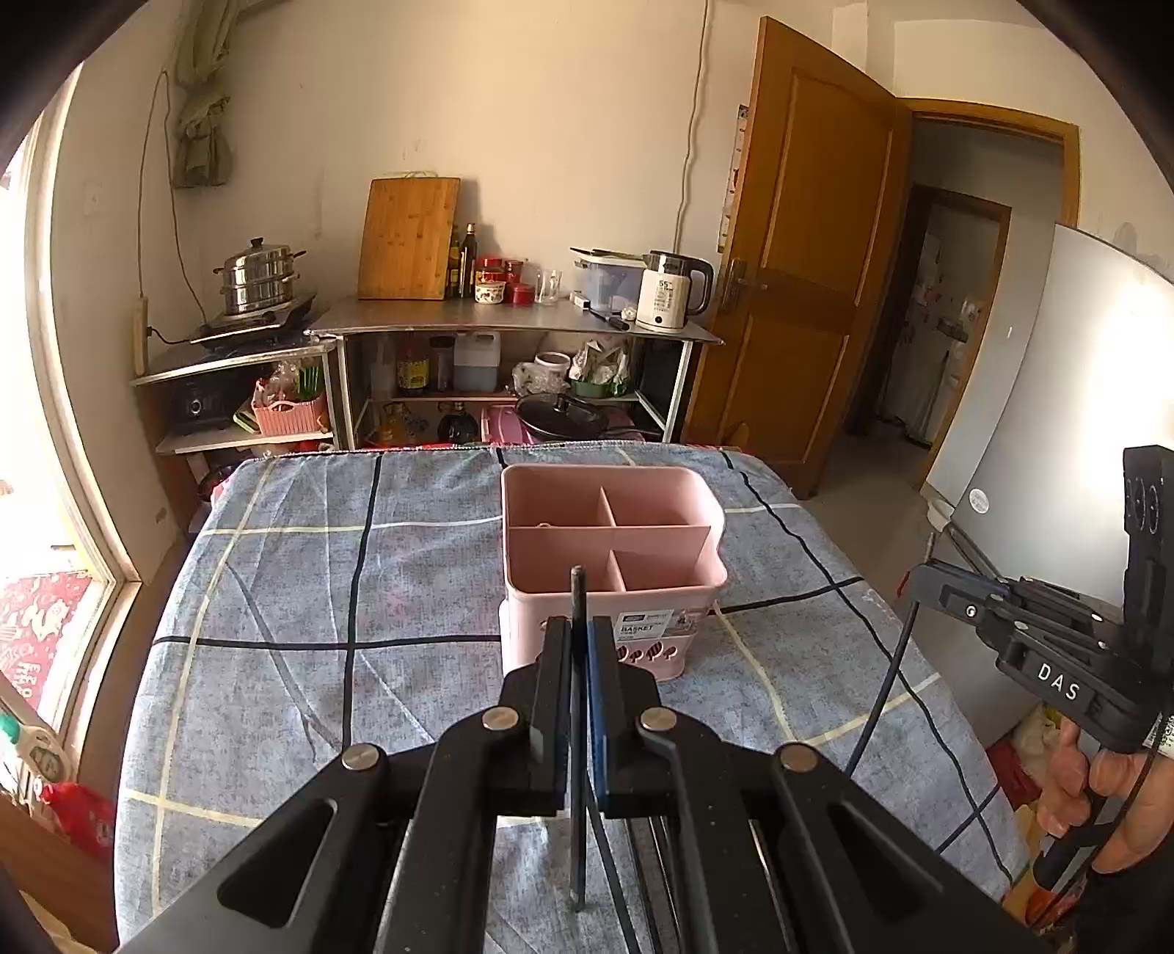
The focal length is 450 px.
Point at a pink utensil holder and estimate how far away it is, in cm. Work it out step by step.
Position in the image: (642, 531)
Endpoints: (505, 572), (726, 572)
Apparent size = 726 - 505 = 221 px
True size: about 15.3 cm
Depth = focal length * true size / apparent size = 450 * 15.3 / 221 = 31.2 cm
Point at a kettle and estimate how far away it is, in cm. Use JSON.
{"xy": [662, 310], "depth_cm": 119.7}
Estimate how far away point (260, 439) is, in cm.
107.5
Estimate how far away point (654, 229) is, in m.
1.44
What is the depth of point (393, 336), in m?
1.32
